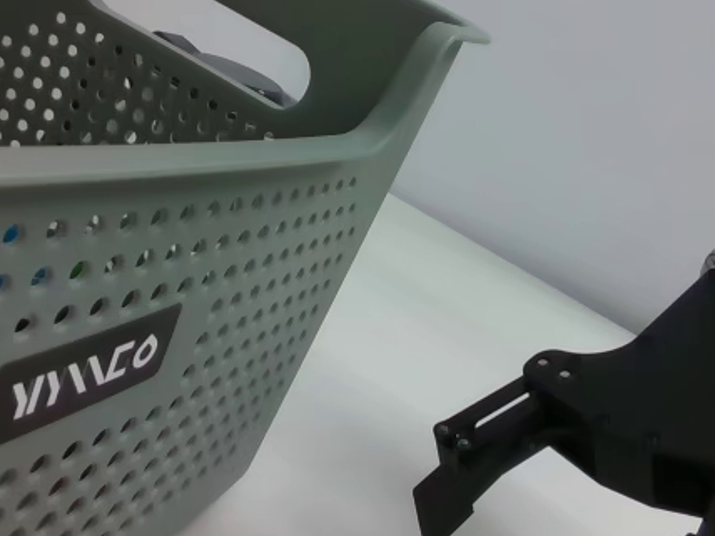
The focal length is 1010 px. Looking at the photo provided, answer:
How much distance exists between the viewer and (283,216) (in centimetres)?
27.2

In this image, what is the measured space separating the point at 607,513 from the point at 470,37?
28.9 centimetres

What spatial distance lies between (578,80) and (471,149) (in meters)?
0.107

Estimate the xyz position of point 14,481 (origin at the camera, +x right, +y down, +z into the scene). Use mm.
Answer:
(-74, 46, 222)

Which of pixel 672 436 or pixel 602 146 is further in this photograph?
pixel 602 146

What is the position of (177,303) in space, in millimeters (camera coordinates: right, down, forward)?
(-43, 8, 244)

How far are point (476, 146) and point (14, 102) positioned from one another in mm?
502

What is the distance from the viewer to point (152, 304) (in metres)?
0.233

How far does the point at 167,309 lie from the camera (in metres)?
0.242

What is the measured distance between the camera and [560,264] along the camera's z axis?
876 millimetres

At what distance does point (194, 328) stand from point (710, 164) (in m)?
0.651

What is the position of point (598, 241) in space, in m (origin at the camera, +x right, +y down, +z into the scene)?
(0.203, -0.023, 0.860)

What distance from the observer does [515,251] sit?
2.910 feet

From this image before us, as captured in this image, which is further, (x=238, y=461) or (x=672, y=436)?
(x=238, y=461)

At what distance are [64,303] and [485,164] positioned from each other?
70.5 centimetres

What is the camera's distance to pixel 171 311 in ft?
0.797

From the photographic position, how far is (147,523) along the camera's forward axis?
30.3 centimetres

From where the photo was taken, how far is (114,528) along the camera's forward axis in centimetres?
28.2

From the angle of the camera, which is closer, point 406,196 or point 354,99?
point 354,99

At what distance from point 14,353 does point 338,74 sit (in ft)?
0.723

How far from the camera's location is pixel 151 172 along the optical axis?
193 millimetres

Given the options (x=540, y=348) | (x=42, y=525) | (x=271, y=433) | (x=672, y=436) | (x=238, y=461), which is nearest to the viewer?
(x=42, y=525)

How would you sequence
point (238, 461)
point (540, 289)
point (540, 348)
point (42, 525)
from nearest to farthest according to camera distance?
1. point (42, 525)
2. point (238, 461)
3. point (540, 348)
4. point (540, 289)
